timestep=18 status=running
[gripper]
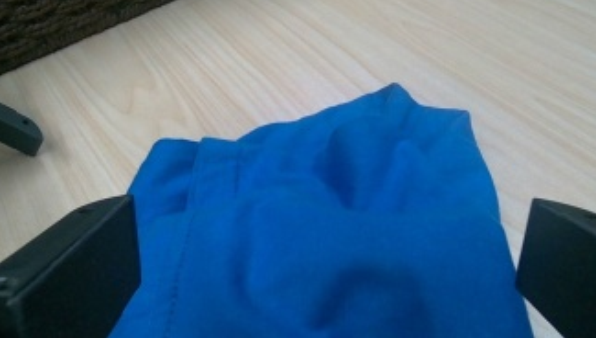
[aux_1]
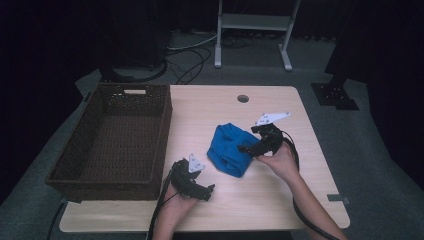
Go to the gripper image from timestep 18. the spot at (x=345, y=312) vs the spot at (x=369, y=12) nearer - The spot at (x=345, y=312)
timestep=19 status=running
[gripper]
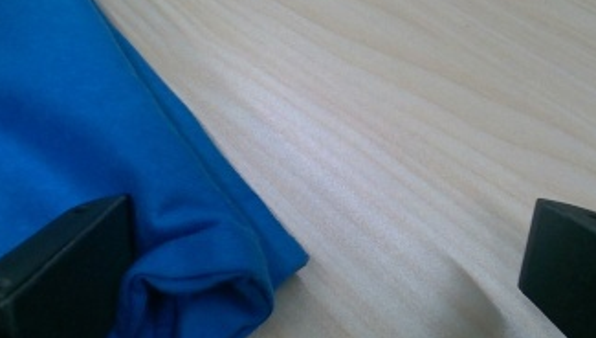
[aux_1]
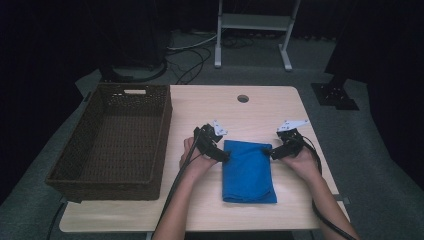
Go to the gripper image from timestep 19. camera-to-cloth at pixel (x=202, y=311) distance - 80 mm
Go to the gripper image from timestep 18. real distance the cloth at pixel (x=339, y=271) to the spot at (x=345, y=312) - 13 mm
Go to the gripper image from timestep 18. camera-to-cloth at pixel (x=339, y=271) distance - 123 mm
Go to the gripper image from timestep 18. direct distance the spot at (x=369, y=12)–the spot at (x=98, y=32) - 194 mm
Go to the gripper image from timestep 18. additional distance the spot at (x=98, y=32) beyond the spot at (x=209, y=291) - 161 mm
